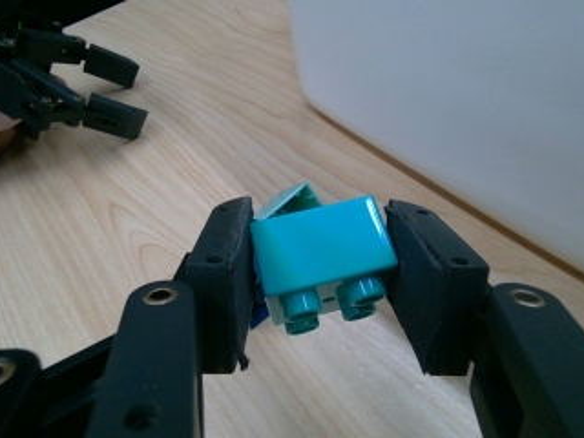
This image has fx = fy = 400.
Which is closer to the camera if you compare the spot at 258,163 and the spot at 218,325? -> spot at 218,325
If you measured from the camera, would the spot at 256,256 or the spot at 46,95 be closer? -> spot at 256,256
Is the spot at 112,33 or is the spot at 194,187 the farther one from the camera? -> spot at 112,33
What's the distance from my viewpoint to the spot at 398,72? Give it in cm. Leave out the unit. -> 18.6
